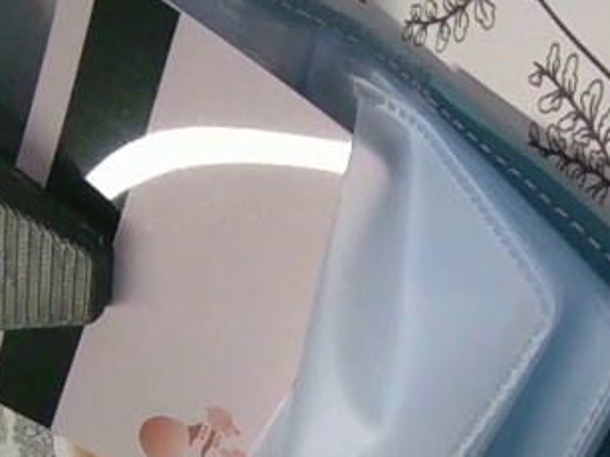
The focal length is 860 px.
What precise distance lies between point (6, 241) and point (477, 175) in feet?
0.264

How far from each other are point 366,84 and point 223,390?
0.188 ft

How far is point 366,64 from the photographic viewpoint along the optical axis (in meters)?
0.119

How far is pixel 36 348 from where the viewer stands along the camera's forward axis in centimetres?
16.0

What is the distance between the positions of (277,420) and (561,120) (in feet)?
0.213

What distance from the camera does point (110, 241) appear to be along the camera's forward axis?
0.484 feet

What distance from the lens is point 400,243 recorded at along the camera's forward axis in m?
0.103

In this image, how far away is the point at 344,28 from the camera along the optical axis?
0.127 meters

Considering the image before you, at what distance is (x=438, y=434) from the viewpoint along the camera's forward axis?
9.1cm

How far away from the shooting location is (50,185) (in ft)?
0.486

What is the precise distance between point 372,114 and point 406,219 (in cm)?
1.8

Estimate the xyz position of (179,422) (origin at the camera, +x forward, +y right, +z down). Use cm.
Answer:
(15.2, -2.1, 3.3)

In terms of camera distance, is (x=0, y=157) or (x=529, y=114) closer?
(x=529, y=114)

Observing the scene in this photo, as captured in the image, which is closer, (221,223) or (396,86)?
(396,86)

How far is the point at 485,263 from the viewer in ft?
0.290

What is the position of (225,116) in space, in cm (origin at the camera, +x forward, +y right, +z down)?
(12.9, -1.0, -1.6)

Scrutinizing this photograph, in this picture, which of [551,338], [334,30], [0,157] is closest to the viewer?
[551,338]

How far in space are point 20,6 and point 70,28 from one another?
0.092 feet

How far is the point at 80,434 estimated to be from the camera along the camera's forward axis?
0.537ft

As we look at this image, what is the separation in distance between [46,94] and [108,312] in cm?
3.6

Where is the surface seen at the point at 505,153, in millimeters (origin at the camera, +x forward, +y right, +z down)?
(99, 24, -9)

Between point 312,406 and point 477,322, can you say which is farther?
point 312,406

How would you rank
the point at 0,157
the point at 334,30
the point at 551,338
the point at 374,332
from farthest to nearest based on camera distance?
the point at 0,157 → the point at 334,30 → the point at 374,332 → the point at 551,338
